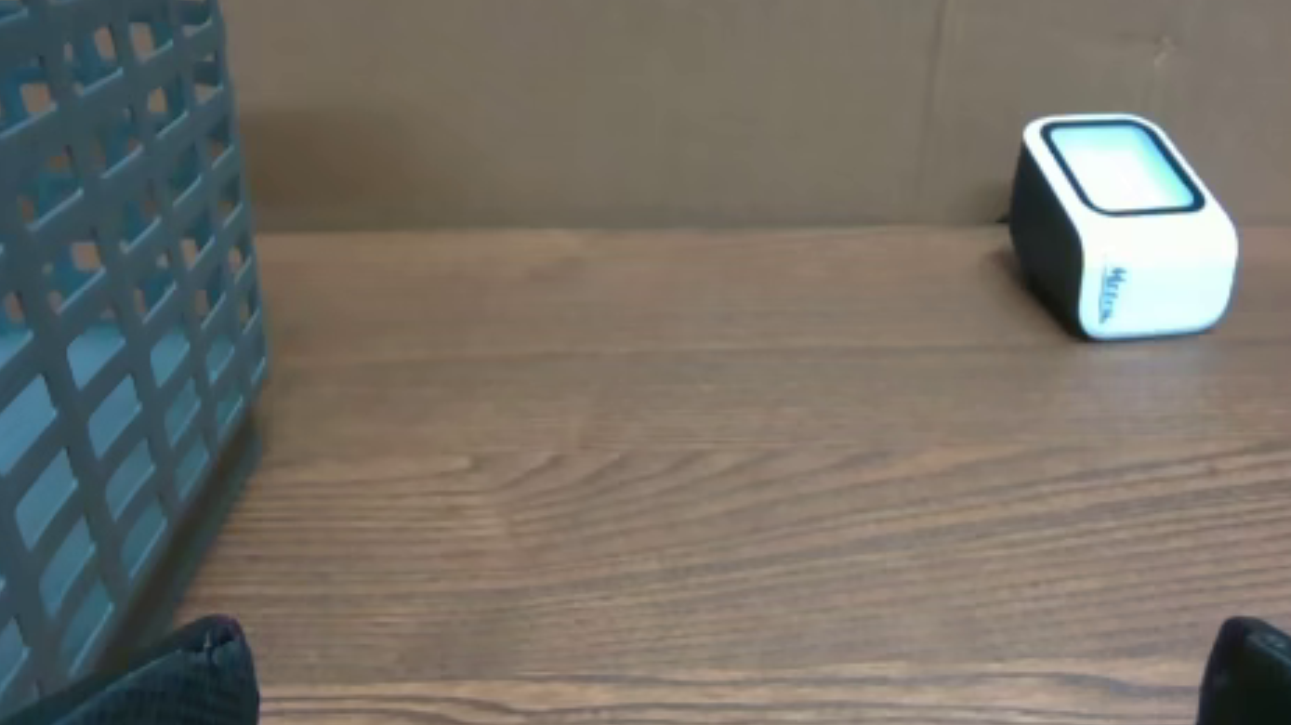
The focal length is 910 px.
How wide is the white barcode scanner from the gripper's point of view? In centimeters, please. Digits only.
11.9

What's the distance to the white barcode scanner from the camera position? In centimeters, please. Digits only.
46.0

